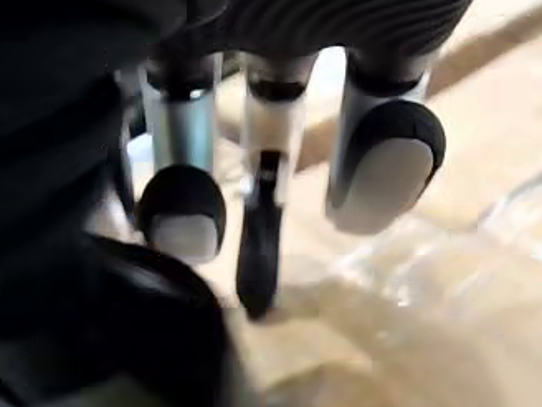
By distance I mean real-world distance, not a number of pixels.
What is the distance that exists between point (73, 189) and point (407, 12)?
58 millimetres

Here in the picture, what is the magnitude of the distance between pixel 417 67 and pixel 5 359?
9.3cm

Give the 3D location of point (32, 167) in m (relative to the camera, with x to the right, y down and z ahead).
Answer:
(-0.030, -0.004, 0.059)

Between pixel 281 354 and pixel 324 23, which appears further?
pixel 281 354

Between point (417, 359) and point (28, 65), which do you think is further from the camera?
point (417, 359)

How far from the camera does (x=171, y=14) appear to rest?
0.203ft

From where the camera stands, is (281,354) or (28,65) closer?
(28,65)

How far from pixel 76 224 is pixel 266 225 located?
6.9 centimetres

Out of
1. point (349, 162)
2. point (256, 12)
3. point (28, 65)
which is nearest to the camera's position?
point (28, 65)

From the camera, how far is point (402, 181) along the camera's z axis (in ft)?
0.388

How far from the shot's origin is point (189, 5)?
6.4cm

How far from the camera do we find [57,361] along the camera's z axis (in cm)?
8.7

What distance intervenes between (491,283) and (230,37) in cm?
10.9

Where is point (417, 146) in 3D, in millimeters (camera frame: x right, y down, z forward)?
(30, -11, 111)

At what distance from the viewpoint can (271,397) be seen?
0.137 meters

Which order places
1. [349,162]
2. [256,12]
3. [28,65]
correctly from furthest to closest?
1. [349,162]
2. [256,12]
3. [28,65]

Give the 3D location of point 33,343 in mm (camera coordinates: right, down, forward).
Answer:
(-41, 24, 81)

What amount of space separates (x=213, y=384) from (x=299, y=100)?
70 mm

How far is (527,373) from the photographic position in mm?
126

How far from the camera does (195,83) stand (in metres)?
0.118

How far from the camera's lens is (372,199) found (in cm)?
12.2

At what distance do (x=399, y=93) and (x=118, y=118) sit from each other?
63mm

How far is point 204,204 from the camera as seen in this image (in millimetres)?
127
